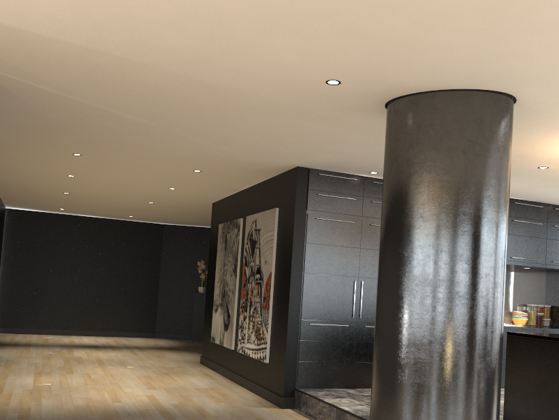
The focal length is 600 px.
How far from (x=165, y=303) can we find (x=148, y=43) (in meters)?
11.2

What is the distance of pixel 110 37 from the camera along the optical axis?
368 cm

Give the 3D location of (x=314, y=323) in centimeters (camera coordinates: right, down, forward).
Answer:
(40, 129, 676)

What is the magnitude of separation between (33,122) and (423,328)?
408cm

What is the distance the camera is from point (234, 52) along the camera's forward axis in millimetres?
3766

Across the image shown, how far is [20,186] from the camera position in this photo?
9.95 m

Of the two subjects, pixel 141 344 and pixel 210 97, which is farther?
pixel 141 344

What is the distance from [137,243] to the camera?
46.7 feet

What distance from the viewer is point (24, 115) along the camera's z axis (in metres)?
5.56

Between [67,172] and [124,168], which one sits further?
[67,172]

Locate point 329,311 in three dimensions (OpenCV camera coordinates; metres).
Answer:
(0.58, 1.17, 6.85)

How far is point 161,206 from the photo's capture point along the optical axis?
11362mm

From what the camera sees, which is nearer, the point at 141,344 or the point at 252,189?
the point at 252,189

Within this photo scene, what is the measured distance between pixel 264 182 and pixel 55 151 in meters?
2.56

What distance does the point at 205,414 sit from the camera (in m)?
5.98

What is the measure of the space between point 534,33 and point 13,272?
492 inches

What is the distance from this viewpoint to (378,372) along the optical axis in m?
4.17

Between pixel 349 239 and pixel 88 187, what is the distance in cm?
468

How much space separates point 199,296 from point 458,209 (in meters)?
10.7

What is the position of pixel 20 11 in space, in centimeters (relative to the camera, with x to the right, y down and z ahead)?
(-142, -108, 342)

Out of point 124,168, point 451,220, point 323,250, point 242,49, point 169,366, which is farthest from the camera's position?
point 169,366

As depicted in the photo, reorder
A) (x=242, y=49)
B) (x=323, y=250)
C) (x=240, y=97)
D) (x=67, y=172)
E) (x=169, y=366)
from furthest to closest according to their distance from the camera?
(x=169, y=366), (x=67, y=172), (x=323, y=250), (x=240, y=97), (x=242, y=49)

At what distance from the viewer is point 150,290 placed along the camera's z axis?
14227 millimetres
